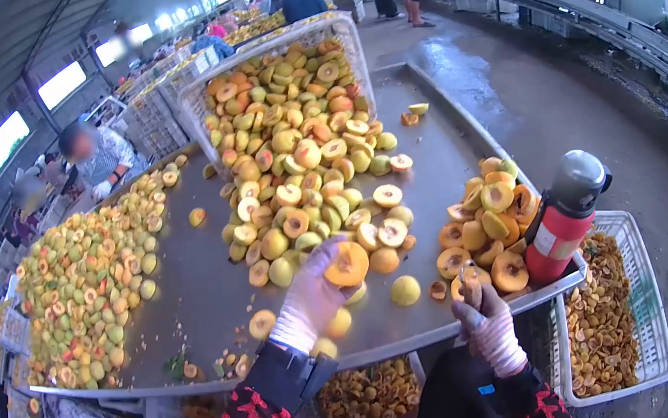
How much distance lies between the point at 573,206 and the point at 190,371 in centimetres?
79.4

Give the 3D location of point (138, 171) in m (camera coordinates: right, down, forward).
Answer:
(-1.236, -0.278, 1.540)

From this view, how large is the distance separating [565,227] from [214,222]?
93.5 centimetres

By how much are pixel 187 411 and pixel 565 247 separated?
1.20 meters

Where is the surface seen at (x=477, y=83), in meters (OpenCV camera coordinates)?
(0.908, -0.861, 1.645)

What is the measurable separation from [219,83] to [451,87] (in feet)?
4.73

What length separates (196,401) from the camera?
756mm

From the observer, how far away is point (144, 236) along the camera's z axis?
37.23 inches

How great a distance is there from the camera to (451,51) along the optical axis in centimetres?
207.7

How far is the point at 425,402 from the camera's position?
0.48m

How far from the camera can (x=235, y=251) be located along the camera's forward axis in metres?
0.72

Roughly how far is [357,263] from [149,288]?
0.72 m

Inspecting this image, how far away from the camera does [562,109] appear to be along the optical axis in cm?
143.1

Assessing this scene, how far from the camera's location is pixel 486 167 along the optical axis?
1.945 feet

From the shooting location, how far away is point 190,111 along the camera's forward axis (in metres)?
0.74

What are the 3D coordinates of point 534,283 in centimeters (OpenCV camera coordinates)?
(36.0, 12.6, 42.5)

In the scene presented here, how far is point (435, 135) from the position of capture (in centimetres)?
81.0

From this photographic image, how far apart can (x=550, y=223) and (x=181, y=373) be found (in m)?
0.79
